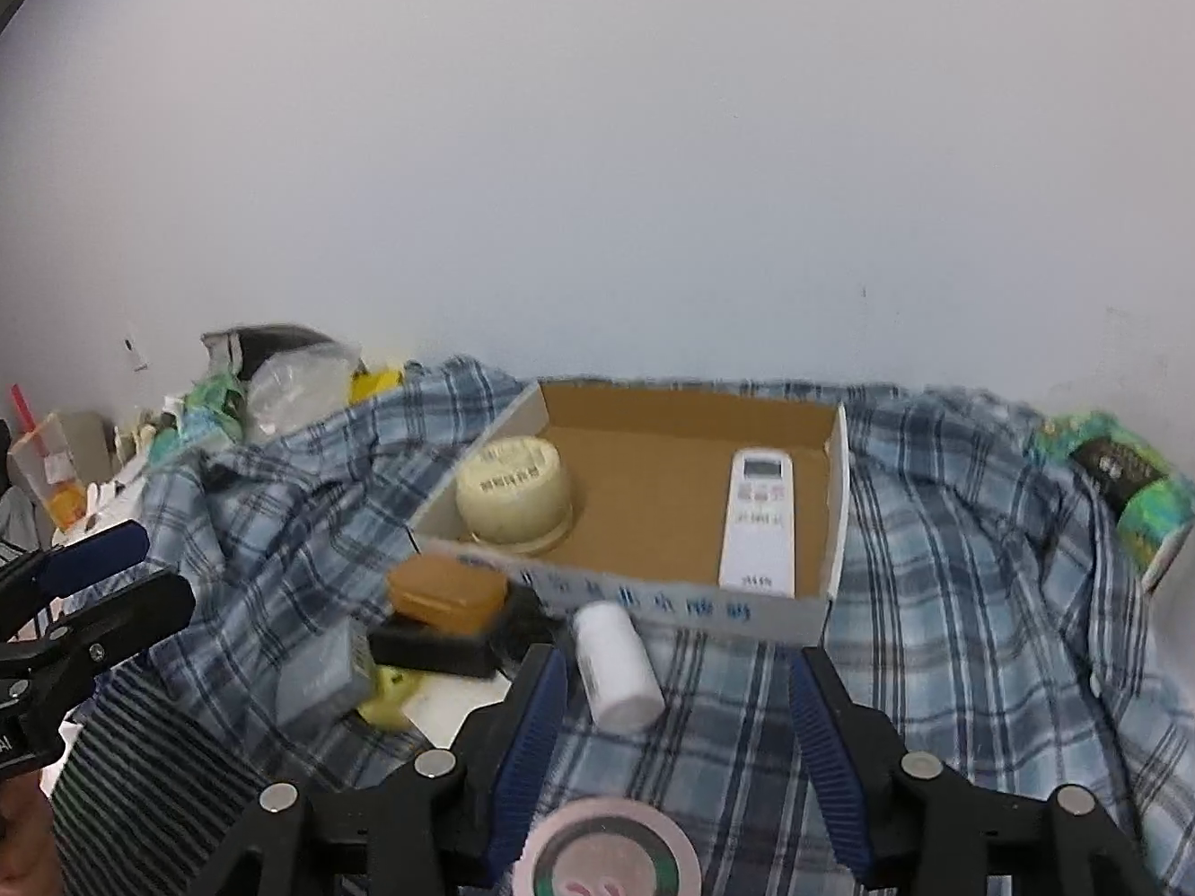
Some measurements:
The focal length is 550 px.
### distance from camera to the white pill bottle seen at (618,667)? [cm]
23.5 cm or so.

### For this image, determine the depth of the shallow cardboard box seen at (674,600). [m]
That's 0.267 m.

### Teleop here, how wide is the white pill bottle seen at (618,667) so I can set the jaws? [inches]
Maybe 1.3 in.

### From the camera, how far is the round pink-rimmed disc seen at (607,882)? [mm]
Roughly 172 mm from the viewpoint.

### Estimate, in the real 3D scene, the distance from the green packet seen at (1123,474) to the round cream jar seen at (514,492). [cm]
Straight line: 38.6 cm.

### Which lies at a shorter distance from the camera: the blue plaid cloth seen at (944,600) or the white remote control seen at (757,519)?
The blue plaid cloth is closer.

